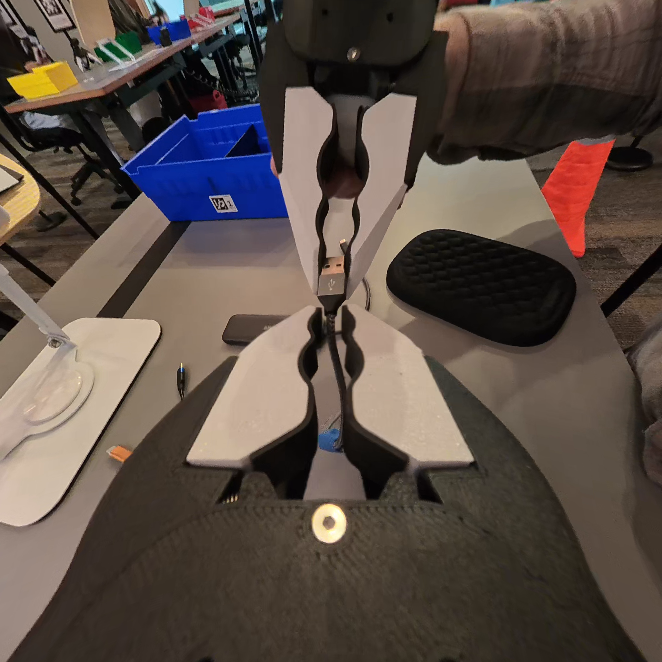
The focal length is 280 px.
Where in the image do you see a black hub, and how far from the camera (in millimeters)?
(250, 324), 327 millimeters

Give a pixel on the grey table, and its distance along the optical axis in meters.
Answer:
[214,272], 0.412 meters

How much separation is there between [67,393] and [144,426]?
11.0 centimetres

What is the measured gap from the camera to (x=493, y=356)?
26.8 centimetres

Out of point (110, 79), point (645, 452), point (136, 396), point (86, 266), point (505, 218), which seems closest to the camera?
point (645, 452)

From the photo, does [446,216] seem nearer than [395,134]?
No

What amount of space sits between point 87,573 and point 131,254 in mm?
555

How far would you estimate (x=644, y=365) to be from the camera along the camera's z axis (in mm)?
225

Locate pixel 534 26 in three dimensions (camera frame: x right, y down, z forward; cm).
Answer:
(14.9, -22.3, 20.4)

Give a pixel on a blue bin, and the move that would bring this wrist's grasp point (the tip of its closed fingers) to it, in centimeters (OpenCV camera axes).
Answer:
(200,179), offset (-19.9, -22.1, 28.2)

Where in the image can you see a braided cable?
[337,361]

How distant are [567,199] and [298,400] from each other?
5.124 feet

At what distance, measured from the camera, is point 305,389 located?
81mm

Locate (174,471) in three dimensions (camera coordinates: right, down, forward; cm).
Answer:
(-3.4, 3.1, 6.1)

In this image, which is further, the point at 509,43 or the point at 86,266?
the point at 86,266

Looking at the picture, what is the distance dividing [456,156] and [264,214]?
309 mm

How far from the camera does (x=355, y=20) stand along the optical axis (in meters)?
0.13

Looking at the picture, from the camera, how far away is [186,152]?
55.1cm

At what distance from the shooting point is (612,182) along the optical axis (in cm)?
150.8

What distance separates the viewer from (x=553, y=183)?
1158 millimetres

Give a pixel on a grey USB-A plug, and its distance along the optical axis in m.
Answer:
[333, 284], 0.138 m

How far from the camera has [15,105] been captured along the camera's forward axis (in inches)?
66.21
